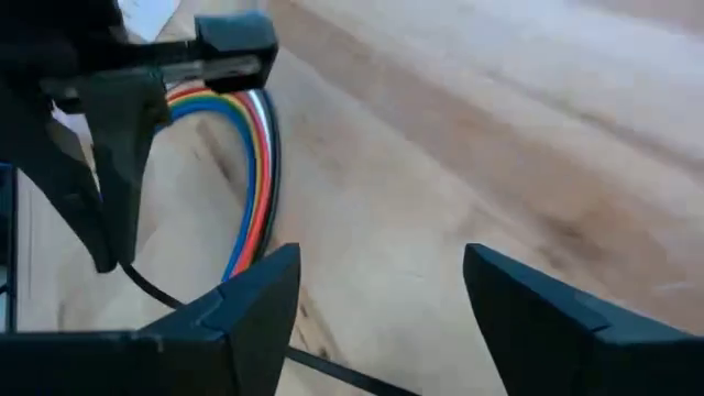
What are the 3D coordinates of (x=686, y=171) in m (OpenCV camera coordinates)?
(0.108, -0.009, 0.114)

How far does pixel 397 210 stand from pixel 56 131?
0.145 m

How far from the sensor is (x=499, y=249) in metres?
0.134

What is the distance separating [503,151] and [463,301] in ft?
0.206

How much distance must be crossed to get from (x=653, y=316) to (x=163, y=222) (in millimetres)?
264

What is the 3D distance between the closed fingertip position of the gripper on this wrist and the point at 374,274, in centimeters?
5.0

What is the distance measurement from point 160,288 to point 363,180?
0.152m

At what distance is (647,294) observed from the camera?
10.9 cm

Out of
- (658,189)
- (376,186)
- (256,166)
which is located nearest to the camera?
(658,189)

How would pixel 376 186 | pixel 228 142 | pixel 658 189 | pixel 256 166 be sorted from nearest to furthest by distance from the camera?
pixel 658 189
pixel 376 186
pixel 256 166
pixel 228 142

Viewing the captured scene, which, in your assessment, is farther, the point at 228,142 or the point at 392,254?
the point at 228,142

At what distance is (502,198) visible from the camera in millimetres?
140

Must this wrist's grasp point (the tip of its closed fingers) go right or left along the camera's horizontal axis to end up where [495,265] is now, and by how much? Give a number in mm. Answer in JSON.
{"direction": "right", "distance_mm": 24}

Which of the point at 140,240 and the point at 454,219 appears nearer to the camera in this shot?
the point at 454,219

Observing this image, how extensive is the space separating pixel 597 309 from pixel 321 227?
129mm

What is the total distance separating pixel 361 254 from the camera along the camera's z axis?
0.535 feet

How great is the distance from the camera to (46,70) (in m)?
0.134

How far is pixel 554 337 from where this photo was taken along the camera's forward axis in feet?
0.217

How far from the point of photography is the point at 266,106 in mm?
229

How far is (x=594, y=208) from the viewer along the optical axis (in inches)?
4.85

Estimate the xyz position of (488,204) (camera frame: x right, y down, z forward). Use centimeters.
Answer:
(5.4, 0.2, 14.2)

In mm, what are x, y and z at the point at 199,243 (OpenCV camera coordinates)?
(-95, 27, 221)

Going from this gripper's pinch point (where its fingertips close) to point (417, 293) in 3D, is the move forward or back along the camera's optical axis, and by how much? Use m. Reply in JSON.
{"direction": "forward", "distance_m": 0.035}

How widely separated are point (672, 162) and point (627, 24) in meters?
0.060

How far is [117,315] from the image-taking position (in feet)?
0.781

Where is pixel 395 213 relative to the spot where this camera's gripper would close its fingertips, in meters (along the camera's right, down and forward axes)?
(0.008, -0.012, 0.052)

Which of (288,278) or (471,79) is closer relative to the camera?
(288,278)
